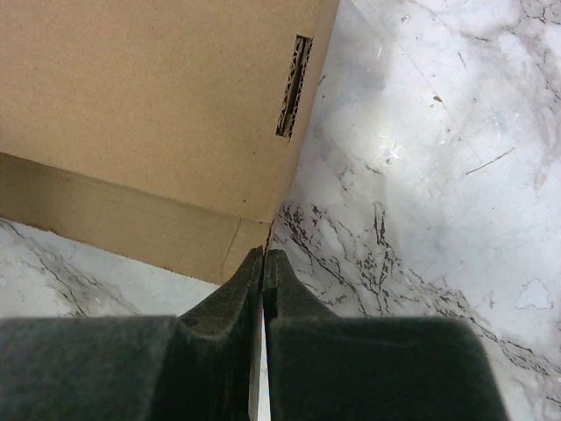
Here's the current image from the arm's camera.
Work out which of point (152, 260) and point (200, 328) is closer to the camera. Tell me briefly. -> Looks like point (200, 328).
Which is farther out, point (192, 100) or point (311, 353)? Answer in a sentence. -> The farther one is point (192, 100).
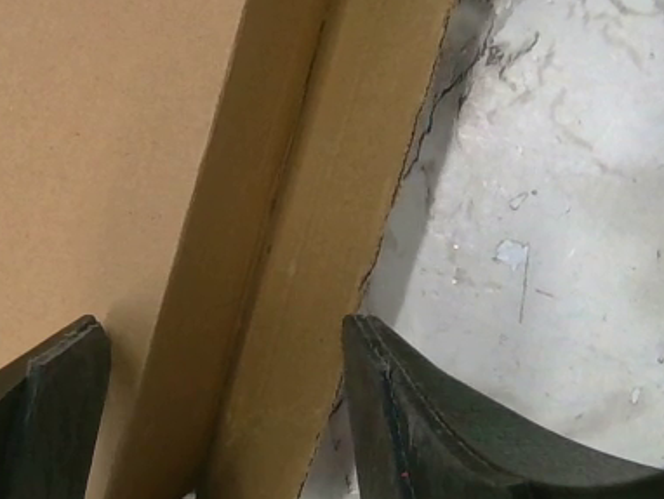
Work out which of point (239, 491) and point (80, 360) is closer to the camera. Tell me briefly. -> Looks like point (80, 360).
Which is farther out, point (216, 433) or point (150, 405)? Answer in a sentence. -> The farther one is point (216, 433).
